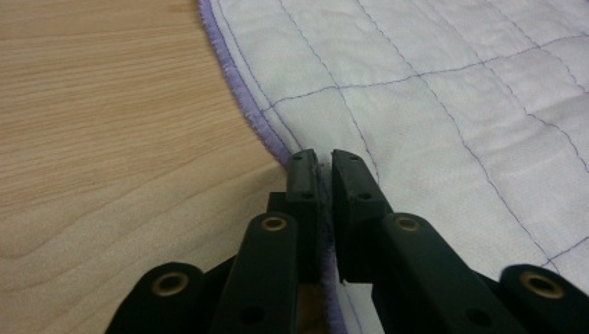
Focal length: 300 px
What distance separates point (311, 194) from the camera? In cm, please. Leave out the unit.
8

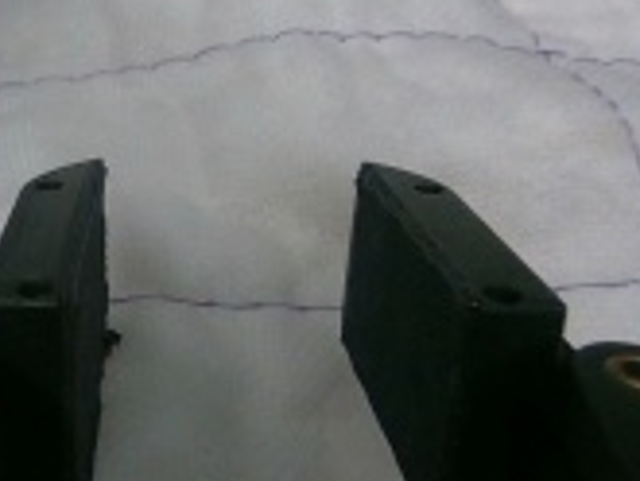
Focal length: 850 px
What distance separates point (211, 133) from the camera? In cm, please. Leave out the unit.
14

